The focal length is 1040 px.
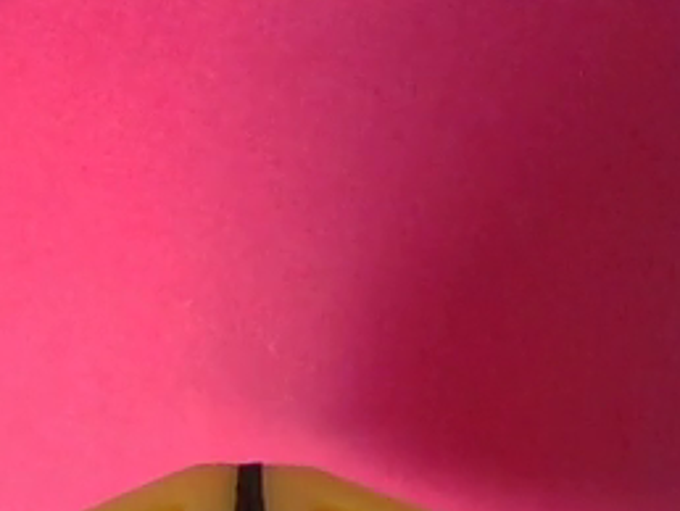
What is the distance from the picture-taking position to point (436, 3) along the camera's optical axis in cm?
9.8

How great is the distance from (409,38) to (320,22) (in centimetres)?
1.0

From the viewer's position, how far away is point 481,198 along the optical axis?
4.02 inches

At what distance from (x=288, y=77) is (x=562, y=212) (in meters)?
0.032

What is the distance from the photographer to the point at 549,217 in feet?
0.326

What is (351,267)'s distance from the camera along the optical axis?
0.366 ft

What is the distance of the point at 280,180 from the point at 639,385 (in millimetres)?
41

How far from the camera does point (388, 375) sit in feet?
0.371

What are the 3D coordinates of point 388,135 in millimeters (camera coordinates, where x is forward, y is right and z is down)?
(105, 5, -12)

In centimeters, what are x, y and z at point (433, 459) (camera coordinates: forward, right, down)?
(11.4, 1.0, 2.1)

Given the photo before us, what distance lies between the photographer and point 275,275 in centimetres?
11.7

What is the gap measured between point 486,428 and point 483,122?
0.032m

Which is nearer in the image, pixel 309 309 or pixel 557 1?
pixel 557 1

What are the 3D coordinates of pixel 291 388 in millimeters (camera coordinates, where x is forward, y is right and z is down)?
(121, -6, 15)

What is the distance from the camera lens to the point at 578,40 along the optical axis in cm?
9.3

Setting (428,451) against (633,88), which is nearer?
(633,88)

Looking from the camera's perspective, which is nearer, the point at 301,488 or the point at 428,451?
the point at 301,488

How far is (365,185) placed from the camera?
108mm

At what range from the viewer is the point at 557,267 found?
3.96 inches

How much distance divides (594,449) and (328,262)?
3.2 centimetres
